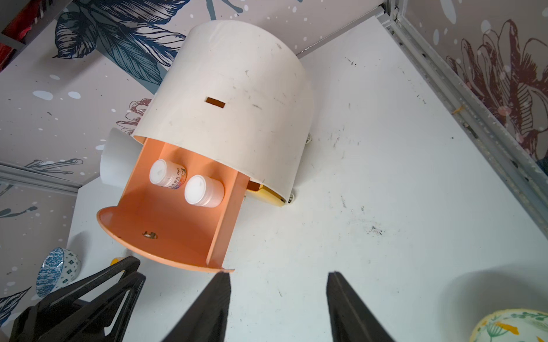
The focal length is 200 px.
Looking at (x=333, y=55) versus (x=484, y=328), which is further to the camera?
(x=333, y=55)

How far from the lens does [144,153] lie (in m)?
0.305

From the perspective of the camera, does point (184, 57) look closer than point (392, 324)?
Yes

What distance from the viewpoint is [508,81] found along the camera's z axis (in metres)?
0.302

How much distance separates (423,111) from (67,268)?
93.7 cm

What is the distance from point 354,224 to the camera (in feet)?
1.127

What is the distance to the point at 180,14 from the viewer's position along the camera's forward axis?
437mm

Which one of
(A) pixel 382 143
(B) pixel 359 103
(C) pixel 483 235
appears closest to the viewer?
(C) pixel 483 235

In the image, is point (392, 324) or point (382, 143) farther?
point (382, 143)

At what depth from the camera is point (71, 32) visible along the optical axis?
1.371 ft

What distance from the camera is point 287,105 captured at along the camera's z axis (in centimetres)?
25.6

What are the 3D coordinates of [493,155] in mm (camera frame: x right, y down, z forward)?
(350, -24, 309)

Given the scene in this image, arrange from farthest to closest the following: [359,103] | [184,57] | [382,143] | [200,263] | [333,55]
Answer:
[333,55] > [359,103] > [382,143] > [184,57] > [200,263]

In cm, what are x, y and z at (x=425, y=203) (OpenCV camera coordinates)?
(24.2, 4.8, 31.2)

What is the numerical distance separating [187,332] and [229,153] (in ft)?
0.525

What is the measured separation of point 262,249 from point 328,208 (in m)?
0.153

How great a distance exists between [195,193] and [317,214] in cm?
23.4

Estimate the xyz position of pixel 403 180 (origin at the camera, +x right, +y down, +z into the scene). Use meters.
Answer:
(0.221, 0.014, 0.334)

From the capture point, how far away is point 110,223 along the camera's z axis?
0.233m

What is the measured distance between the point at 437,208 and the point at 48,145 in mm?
1022

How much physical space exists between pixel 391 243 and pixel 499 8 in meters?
0.353

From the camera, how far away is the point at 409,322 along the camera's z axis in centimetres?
27.7

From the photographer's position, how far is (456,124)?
0.326 m
